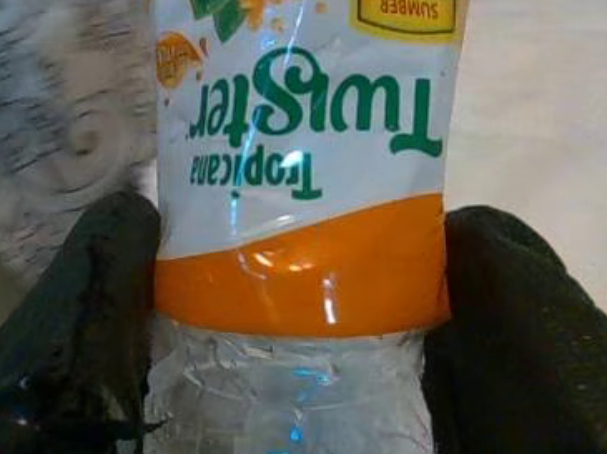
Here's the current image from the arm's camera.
Question: distance from camera to the spot at pixel [466, 235]?
Answer: 0.084m

Question: What's the depth to the bottle at [303, 107]?
Answer: 0.078m

Question: Need depth of the spot at pixel [384, 10] from the camera.
Answer: 0.079m

Question: How far back from the lens is the spot at pixel [195, 64]?
Answer: 0.081m

Question: what is distance of the spot at pixel [503, 273] to the camera
Answer: 0.078m

Question: Say the depth of the spot at pixel [333, 35].
Answer: 0.077m

Question: Work out how far the spot at pixel [333, 35] is from the bottle at [303, 107].
Answer: 0.009m

Question: What's the depth to the spot at pixel [47, 182]?
Answer: 0.364m

